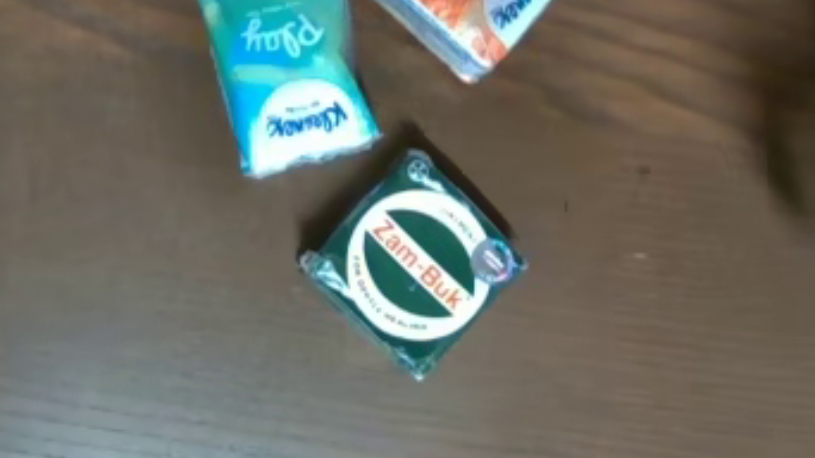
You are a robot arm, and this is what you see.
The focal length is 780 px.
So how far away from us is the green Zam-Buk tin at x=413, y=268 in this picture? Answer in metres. 0.29 m
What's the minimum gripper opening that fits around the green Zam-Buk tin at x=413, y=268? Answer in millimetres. 62 mm
